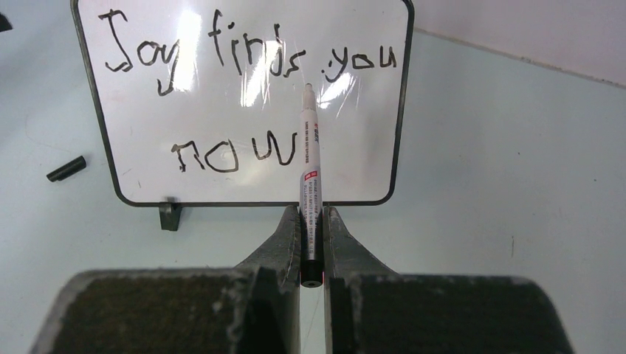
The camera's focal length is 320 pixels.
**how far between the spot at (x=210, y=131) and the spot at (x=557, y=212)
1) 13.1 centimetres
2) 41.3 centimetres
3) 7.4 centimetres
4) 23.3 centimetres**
2) 41.3 centimetres

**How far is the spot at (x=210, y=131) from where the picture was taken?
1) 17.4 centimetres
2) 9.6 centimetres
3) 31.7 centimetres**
3) 31.7 centimetres

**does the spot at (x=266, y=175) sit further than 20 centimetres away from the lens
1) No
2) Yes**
2) Yes

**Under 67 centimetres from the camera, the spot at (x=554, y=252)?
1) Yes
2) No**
1) Yes

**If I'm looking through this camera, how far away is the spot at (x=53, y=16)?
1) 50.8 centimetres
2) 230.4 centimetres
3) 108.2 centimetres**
1) 50.8 centimetres

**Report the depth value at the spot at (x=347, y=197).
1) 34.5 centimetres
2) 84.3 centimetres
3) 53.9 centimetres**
1) 34.5 centimetres

